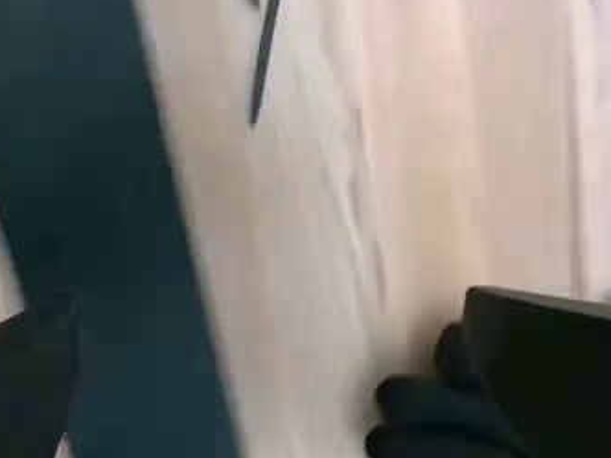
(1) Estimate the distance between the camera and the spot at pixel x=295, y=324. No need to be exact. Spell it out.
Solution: Twenty-three centimetres
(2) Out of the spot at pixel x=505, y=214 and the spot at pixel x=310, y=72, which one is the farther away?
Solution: The spot at pixel x=505, y=214
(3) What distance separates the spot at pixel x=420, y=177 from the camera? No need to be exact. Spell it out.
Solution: Twenty-three centimetres
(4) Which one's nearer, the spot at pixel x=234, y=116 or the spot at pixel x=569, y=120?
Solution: The spot at pixel x=234, y=116
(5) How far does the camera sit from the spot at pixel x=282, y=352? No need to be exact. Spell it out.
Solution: Twenty-three centimetres
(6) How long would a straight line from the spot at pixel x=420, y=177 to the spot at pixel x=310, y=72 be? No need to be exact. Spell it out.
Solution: Six centimetres
